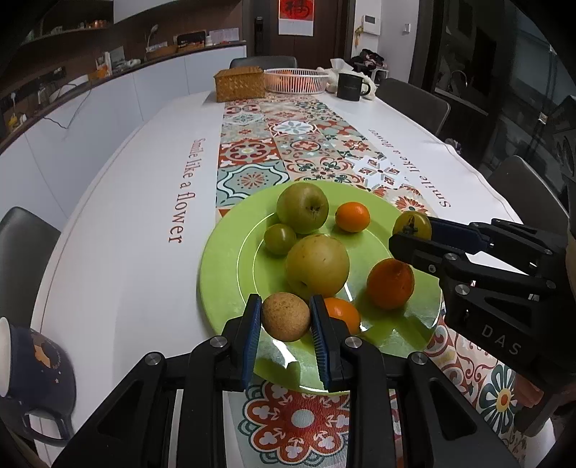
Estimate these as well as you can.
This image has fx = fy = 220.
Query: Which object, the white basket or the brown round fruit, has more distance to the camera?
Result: My answer is the white basket.
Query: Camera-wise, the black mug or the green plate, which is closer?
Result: The green plate sits closer.
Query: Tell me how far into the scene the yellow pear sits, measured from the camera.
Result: It's 148 mm away.
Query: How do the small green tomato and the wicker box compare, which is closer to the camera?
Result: The closer one is the small green tomato.
